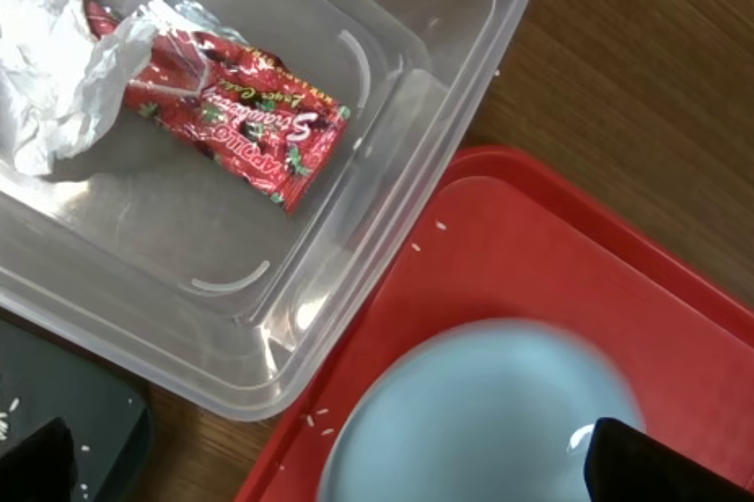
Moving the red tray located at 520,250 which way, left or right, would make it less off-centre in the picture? Left.
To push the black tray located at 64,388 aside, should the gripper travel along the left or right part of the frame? Left.
